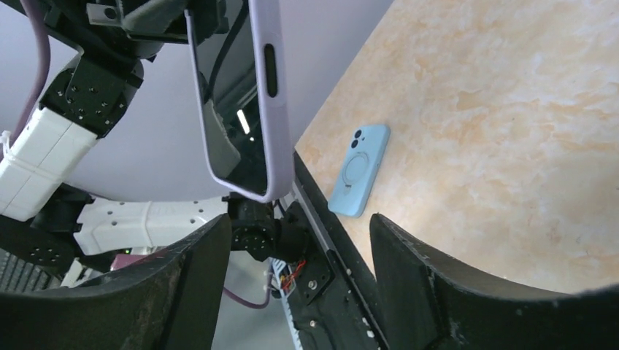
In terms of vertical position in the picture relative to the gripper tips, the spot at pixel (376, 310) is further down.
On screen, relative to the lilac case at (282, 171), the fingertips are lower.
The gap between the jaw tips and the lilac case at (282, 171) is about 33 mm.
